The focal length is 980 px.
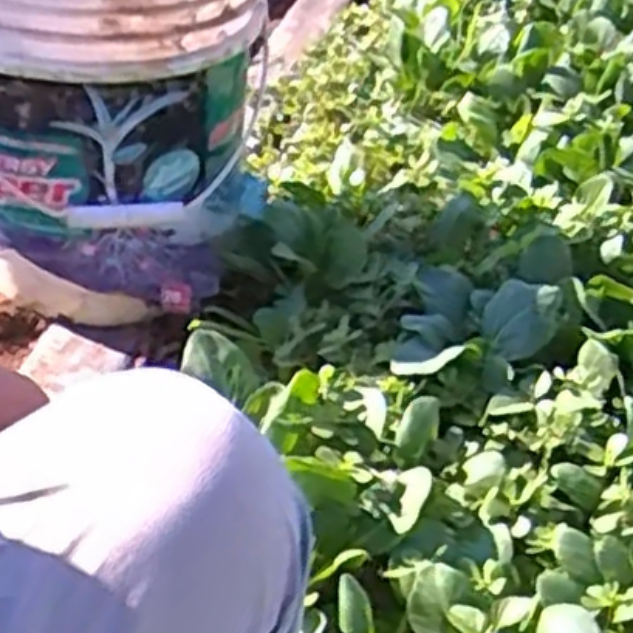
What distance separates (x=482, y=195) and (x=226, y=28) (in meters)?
0.325

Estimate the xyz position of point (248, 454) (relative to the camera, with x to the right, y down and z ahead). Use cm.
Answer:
(-2.5, 5.1, 36.3)

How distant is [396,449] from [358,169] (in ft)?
1.412

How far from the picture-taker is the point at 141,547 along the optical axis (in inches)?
12.53

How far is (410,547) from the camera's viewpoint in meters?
0.701

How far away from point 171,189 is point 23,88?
0.500 feet

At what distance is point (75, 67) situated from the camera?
0.841m

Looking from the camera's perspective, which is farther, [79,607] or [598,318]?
[598,318]

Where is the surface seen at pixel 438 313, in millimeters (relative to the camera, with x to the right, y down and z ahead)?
(112, -3, 884)

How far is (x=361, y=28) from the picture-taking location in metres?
1.501

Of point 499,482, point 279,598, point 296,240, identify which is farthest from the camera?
point 296,240

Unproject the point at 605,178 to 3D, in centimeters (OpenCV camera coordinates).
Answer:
(31.0, -14.8, 102.7)

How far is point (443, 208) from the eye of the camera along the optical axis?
40.96 inches

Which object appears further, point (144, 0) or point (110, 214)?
point (110, 214)

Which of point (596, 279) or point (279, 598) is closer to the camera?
point (279, 598)

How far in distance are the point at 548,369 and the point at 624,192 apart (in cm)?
30.9

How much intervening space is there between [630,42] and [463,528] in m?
0.877

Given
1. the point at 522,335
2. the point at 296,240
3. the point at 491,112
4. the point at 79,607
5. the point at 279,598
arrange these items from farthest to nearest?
1. the point at 491,112
2. the point at 296,240
3. the point at 522,335
4. the point at 279,598
5. the point at 79,607

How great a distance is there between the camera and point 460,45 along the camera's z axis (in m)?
1.310

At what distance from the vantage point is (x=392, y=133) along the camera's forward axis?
121.0 cm

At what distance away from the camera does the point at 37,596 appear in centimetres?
31.1

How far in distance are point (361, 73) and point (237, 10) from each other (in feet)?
1.607

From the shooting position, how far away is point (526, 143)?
1.101 m
